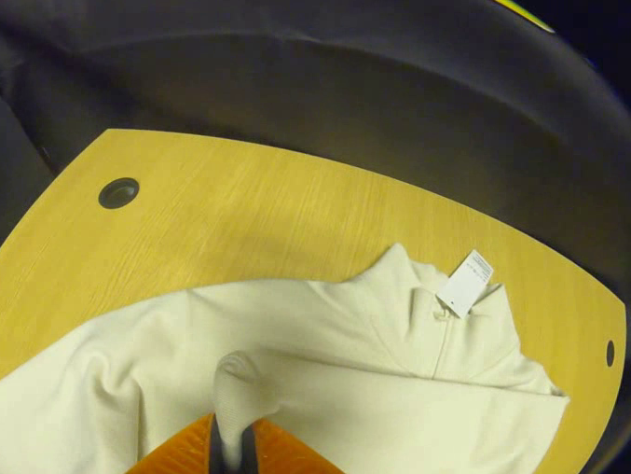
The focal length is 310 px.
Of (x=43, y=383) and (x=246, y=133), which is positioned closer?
(x=43, y=383)

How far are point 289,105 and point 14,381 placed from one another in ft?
1.54

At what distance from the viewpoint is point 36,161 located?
42.3 cm

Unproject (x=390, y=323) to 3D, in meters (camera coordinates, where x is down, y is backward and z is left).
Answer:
(0.084, -0.256, -0.072)

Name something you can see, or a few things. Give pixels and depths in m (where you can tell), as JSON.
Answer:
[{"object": "wooden table", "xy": [240, 209], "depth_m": 0.326}, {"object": "white tag", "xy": [466, 282], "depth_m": 0.304}, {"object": "sleeve cuff", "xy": [238, 377]}, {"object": "cream garment", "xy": [342, 386], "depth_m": 0.209}]

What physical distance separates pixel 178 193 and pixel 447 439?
41.4 cm

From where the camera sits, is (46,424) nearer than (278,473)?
No

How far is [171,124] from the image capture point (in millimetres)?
397

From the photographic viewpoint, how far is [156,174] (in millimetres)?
347

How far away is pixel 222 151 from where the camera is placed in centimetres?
38.9

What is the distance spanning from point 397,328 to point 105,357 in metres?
0.26

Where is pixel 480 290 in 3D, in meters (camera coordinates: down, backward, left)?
(0.057, -0.298, -0.191)

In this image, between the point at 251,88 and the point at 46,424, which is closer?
the point at 46,424

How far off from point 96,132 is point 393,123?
49.9 centimetres

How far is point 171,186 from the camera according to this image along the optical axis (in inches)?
13.24

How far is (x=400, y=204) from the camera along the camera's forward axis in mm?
375

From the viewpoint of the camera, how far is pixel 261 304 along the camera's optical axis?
246 mm

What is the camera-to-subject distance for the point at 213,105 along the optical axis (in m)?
0.35
